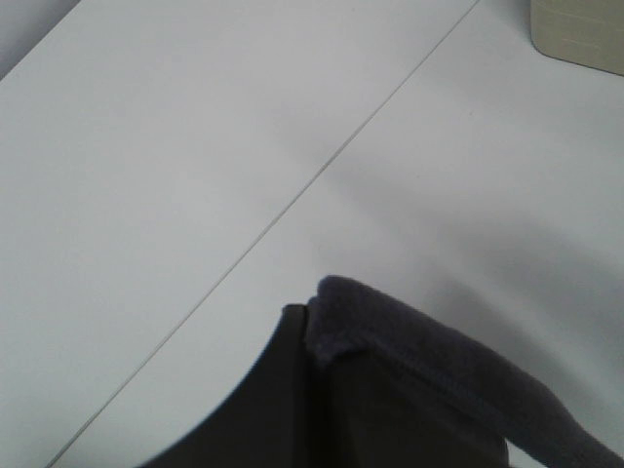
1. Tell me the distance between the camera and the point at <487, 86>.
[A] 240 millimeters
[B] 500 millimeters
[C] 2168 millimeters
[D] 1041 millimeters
[B] 500 millimeters
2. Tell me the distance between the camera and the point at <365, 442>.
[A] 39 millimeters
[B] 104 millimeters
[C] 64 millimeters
[C] 64 millimeters
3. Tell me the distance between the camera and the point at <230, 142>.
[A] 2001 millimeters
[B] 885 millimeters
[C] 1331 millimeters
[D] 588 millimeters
[D] 588 millimeters
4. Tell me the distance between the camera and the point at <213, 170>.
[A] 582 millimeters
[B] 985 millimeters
[A] 582 millimeters
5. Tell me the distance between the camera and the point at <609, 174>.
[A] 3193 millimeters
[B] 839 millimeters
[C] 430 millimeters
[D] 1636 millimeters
[C] 430 millimeters
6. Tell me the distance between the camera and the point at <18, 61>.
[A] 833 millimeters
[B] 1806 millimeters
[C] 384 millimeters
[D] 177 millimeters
[A] 833 millimeters
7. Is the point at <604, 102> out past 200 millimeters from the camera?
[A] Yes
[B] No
[A] Yes
